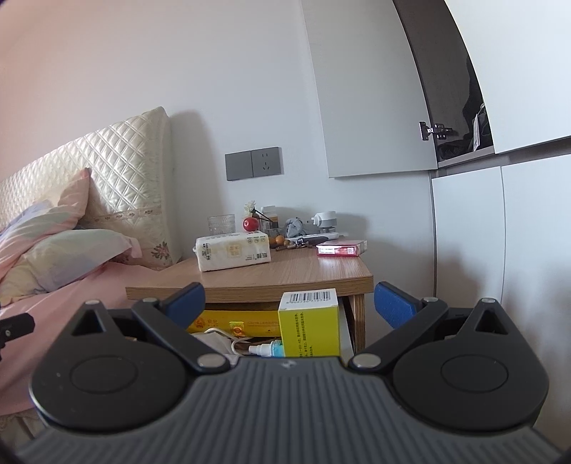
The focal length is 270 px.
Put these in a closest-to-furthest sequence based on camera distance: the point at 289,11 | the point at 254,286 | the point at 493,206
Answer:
the point at 254,286 → the point at 493,206 → the point at 289,11

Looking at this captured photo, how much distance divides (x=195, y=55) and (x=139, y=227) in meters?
0.651

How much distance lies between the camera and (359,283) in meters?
0.345

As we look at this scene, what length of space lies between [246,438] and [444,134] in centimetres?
90.3

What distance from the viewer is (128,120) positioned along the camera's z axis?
2.423 feet

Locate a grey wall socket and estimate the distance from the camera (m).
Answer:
(254, 163), 0.815 m

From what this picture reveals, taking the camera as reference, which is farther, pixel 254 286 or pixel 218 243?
pixel 218 243

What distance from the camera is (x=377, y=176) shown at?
2.573 feet

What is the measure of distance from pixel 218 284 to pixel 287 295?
0.556 ft

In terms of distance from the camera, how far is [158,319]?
2.94 inches

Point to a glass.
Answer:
(221, 225)

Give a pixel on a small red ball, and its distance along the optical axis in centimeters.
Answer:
[251,224], 54.2 centimeters

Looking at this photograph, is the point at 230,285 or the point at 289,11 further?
the point at 289,11

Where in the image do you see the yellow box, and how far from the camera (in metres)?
[309, 323], 0.219 metres

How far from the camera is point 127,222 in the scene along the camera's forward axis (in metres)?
0.709

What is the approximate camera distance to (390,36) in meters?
0.709

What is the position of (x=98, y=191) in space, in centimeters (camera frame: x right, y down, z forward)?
(-64.9, -9.7, 72.4)

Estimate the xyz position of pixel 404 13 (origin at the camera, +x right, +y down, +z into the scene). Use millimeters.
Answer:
(425, -767, 690)

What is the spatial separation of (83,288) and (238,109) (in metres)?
0.692

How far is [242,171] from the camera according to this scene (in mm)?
820

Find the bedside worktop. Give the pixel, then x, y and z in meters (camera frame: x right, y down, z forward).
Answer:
(286,273), at (-0.007, 0.083, 0.411)

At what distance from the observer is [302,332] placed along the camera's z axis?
8.70 inches

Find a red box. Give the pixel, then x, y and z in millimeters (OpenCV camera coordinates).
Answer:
[341, 248], at (94, 51, 483)
